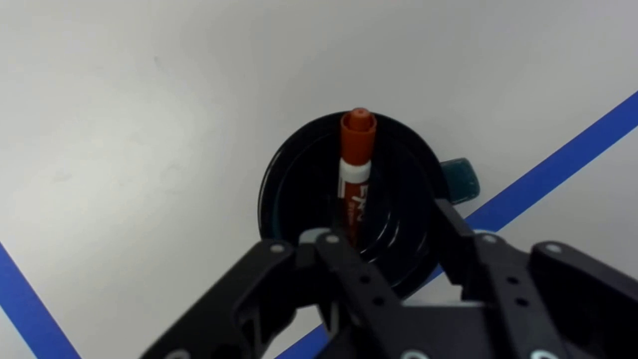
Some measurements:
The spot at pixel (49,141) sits 26.6 cm from the camera.
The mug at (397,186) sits 21.3 cm from the camera.
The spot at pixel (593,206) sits 30.3 cm from the camera.
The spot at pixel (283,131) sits 28.1 cm from the camera.
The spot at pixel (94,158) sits 26.8 cm from the camera.
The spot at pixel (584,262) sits 11.2 cm from the camera.
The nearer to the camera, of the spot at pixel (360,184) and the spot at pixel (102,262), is the spot at pixel (360,184).
